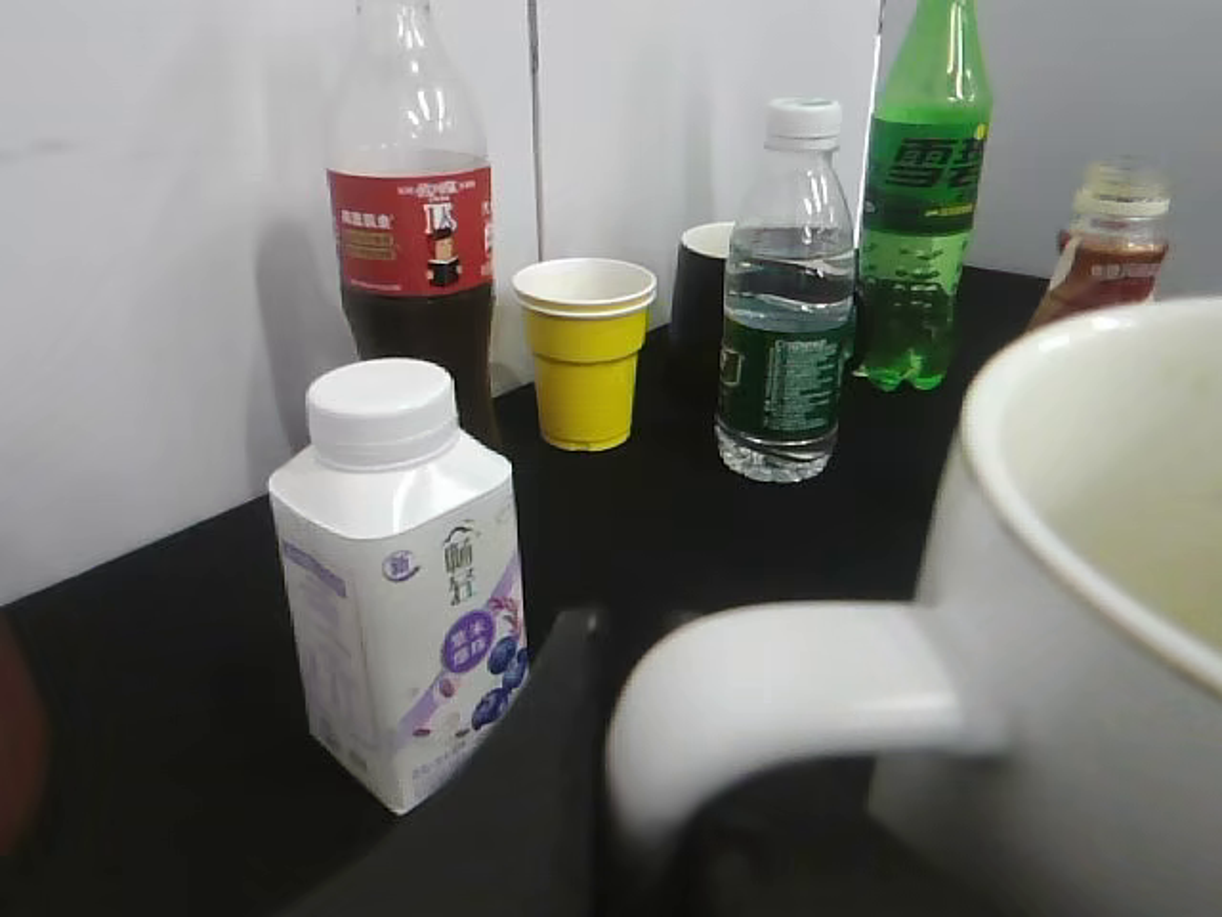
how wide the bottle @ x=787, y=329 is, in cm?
5.5 cm
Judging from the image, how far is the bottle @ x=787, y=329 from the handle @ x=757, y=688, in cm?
35.6 cm
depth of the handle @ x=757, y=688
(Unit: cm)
7.5 cm
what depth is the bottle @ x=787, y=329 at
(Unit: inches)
16.5 in
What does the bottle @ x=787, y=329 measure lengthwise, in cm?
17.1 cm
